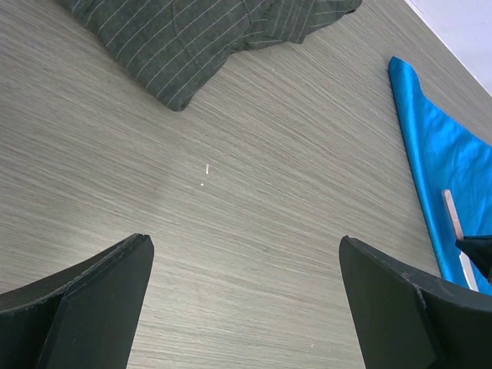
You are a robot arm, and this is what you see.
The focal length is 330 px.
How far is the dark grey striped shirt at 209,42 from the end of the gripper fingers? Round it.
0.23 metres

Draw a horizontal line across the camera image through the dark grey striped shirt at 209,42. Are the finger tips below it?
yes

